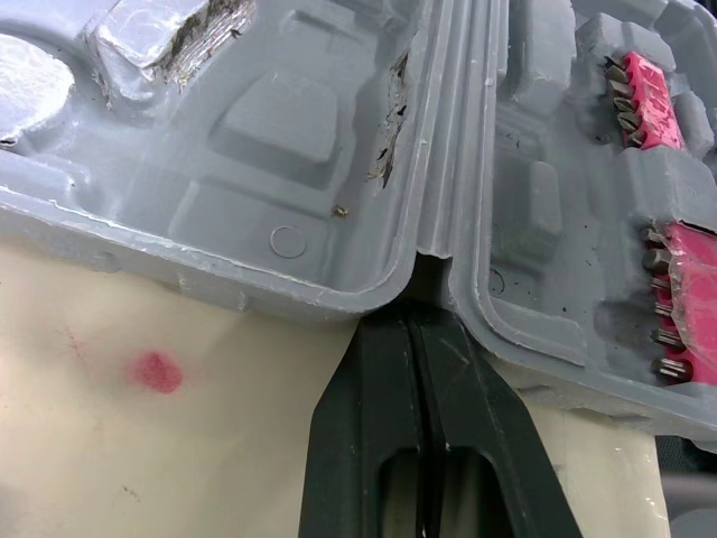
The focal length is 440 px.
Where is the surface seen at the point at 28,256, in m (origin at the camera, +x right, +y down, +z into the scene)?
(-0.068, -0.003, 0.088)

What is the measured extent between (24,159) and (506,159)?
0.378ft

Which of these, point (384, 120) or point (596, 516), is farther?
point (384, 120)

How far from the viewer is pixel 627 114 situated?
140 millimetres

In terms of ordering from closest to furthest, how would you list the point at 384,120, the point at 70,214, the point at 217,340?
1. the point at 70,214
2. the point at 217,340
3. the point at 384,120

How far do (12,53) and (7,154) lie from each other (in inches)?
0.99

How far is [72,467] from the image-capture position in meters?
0.075

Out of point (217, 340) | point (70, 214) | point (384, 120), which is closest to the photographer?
point (70, 214)

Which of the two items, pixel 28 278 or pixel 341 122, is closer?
pixel 28 278

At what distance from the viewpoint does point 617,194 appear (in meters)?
0.130

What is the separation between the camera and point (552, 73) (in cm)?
13.5

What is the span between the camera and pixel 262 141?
10.7 centimetres

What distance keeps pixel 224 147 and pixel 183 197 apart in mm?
16

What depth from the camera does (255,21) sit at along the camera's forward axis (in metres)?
0.127

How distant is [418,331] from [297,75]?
0.082 m

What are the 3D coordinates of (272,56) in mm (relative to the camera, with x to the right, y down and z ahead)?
(-25, -60, 124)

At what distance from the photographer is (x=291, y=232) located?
103mm

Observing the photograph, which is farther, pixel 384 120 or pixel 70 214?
pixel 384 120

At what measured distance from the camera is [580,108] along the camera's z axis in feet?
0.496

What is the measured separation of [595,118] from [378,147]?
86 millimetres

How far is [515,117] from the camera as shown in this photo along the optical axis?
14.1cm

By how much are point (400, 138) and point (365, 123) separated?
0.085 feet

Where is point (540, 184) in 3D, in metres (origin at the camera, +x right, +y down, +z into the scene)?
(0.049, -0.023, 0.120)
